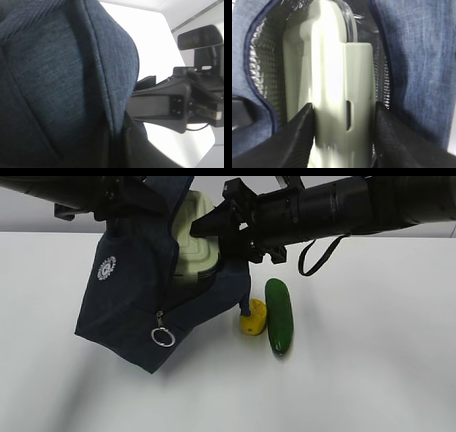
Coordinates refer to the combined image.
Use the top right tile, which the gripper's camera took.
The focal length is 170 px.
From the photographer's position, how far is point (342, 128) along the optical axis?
0.291 feet

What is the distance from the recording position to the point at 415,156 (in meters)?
0.061

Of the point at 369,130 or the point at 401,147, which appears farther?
the point at 369,130

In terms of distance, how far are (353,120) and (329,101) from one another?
16 millimetres

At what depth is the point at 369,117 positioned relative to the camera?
95mm

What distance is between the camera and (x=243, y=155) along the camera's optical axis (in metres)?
0.063

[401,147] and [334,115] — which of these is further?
[334,115]

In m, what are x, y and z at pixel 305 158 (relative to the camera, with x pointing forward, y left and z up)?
(0.091, 0.021, -0.042)

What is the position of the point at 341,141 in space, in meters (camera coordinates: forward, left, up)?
(0.090, 0.002, -0.034)

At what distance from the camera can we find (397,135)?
0.078 meters

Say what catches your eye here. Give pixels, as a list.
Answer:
- box (333, 80)

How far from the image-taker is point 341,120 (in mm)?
88

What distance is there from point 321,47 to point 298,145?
49mm

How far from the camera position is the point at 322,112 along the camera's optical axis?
9.4 centimetres

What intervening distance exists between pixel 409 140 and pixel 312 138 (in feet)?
0.189

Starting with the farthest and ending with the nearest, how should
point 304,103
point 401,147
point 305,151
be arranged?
point 304,103 > point 305,151 > point 401,147

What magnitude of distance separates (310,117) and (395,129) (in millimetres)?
48

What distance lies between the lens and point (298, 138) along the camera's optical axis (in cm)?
7.7
